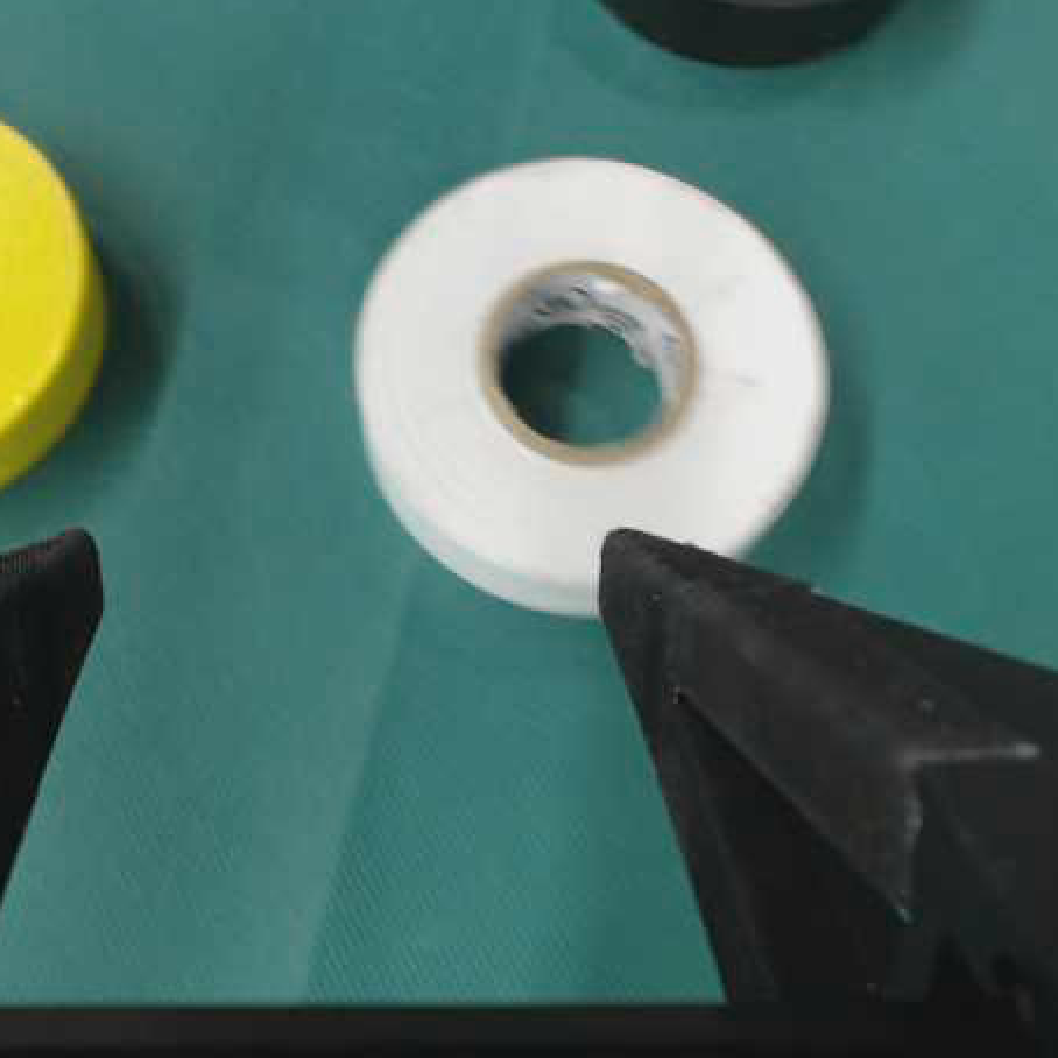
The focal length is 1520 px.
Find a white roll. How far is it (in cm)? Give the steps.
Location: (593, 243)
Endpoints: (373, 463), (799, 287)
Apparent span = √((799 − 373)² + (463 − 287)²) = 461 px
Actual span ≈ 7.6 cm
Distance from the camera = focal length × actual span / apparent span = 1520 × 7.6 / 461 = 25.1 cm
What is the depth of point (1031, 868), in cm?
7.8
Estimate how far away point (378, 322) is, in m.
0.249
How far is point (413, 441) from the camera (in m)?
0.242
